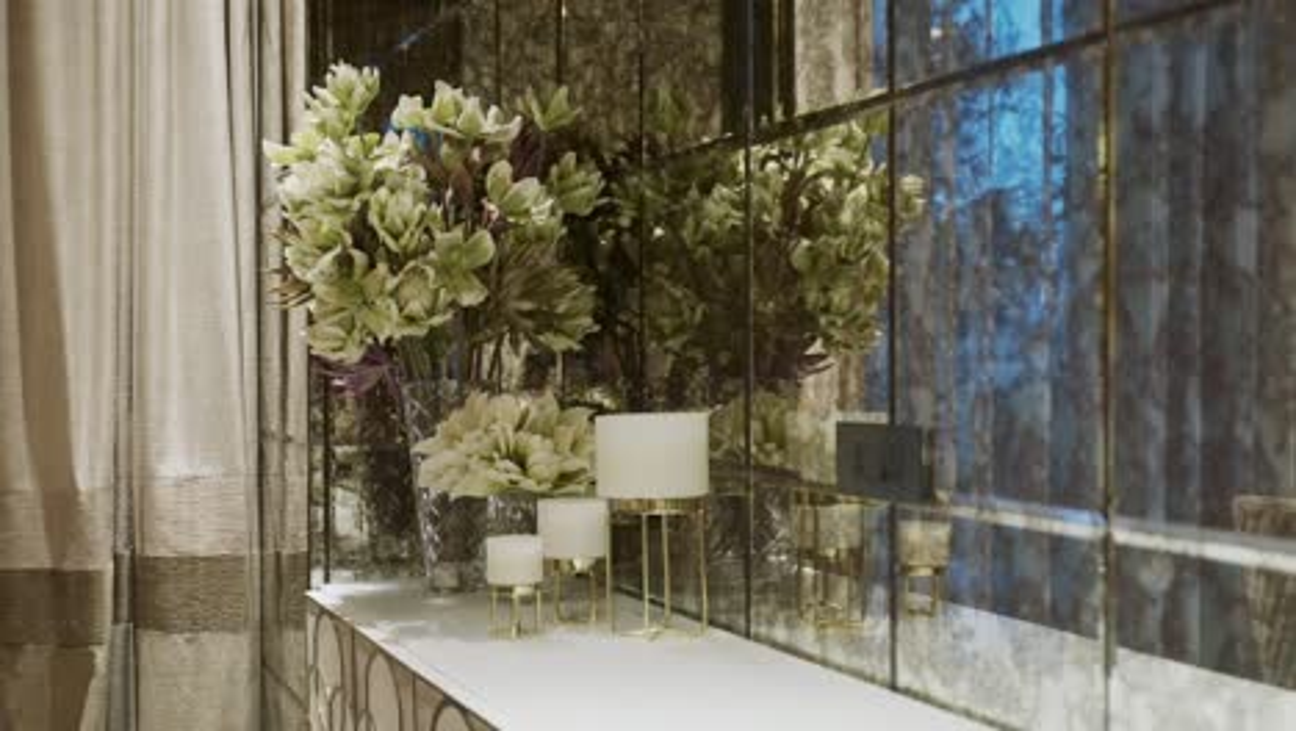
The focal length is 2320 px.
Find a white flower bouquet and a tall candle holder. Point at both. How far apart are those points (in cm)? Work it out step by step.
White flower bouquet: pixel (430, 222), depth ≈ 376.2 cm
Tall candle holder: pixel (657, 494), depth ≈ 343.4 cm
Offset in the image plane ≈ 55.9 cm
Depth offset = 376.2 - 343.4 = 32.8 cm
Total distance = sqrt(offset in the image plane^2 + depth offset^2) = sqrt(55.9^2 + 32.8^2) = 64.8 cm
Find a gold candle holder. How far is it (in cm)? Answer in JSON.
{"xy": [666, 519], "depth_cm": 364.2}
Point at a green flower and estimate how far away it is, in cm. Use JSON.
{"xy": [508, 449], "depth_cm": 373.3}
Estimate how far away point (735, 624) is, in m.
3.668
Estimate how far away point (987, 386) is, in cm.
300.6
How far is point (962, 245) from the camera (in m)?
3.054
